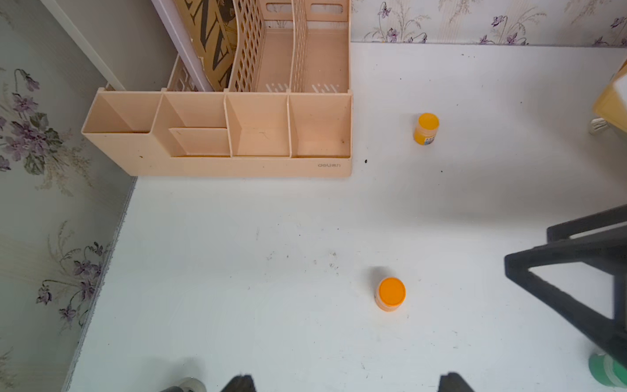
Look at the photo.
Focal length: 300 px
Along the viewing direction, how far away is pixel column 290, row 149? 404 millimeters
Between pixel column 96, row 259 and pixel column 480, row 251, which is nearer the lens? pixel column 480, row 251
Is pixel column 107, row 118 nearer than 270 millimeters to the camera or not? no
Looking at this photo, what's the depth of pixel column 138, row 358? 359 millimeters
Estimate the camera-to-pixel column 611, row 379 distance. 269 millimeters
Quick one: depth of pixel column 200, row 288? 389 millimeters
